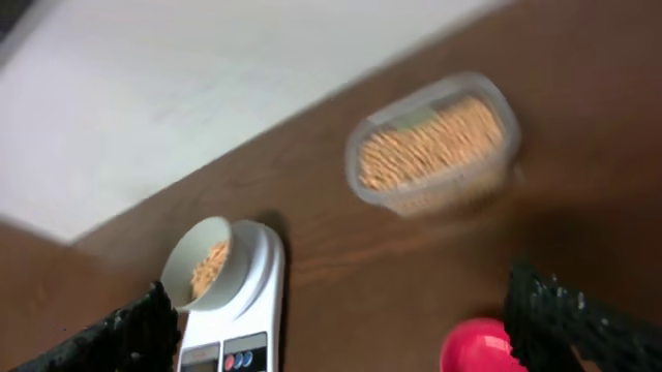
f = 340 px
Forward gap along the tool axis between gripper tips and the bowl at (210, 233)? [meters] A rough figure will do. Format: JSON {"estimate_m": 0.31}
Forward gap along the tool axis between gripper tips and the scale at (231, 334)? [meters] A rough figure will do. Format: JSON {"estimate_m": 0.21}
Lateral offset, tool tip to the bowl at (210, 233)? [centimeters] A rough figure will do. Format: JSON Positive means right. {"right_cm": -16}
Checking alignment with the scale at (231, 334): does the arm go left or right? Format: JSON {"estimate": "left"}
